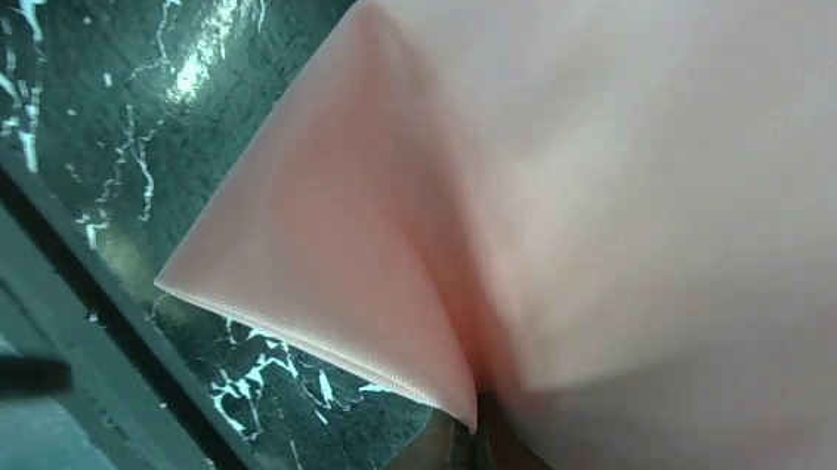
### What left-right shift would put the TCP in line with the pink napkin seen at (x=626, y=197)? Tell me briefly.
Around 3 cm to the right.

